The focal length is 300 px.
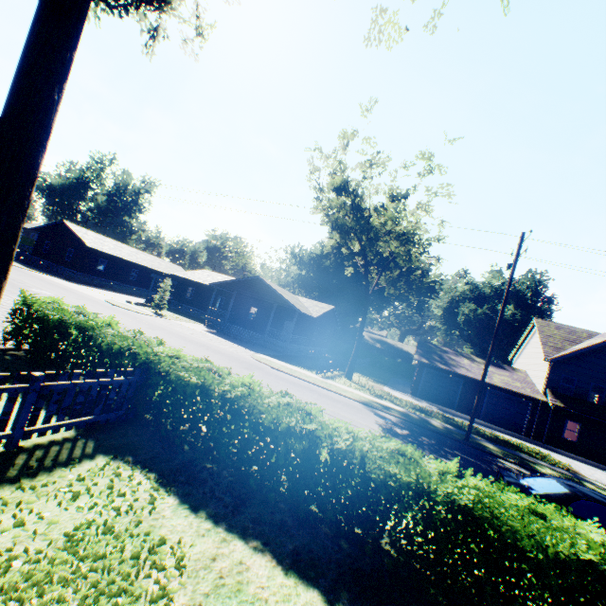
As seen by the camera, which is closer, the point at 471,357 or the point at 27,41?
the point at 27,41

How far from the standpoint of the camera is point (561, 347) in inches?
1082

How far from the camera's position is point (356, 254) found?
157 feet

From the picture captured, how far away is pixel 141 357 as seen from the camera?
7.69 meters

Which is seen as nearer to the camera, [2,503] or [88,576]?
[88,576]

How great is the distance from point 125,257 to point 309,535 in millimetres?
45661

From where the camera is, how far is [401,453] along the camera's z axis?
5801 millimetres

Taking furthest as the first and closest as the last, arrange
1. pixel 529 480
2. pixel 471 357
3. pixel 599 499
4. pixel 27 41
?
1. pixel 471 357
2. pixel 529 480
3. pixel 599 499
4. pixel 27 41

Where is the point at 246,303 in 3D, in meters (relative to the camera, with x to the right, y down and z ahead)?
(-6.94, 0.06, 37.34)

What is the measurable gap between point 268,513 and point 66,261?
4519 centimetres

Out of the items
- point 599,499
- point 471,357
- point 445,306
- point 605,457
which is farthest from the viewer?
point 445,306

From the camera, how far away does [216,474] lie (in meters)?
6.18

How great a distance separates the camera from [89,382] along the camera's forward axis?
6.02 meters

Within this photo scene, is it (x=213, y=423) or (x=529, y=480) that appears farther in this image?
(x=529, y=480)

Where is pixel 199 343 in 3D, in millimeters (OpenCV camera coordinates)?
(-7090, 2752, 20719)

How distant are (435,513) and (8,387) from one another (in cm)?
703

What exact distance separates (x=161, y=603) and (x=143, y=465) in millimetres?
2682

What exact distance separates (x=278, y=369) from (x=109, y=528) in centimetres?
1611

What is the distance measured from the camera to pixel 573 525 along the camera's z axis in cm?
470

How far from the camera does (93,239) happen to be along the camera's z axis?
40156 mm

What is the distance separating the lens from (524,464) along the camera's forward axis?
50.0 feet

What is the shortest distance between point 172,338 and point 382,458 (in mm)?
17084

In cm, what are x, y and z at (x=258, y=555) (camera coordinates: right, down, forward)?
(-67, 374, 450)
